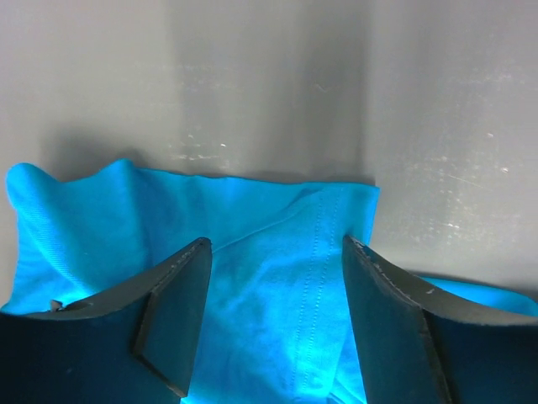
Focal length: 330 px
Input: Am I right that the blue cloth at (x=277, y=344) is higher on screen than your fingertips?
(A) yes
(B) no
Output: B
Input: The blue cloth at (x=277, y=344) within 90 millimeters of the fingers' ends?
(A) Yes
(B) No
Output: A
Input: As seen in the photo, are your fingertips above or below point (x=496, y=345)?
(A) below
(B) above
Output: B
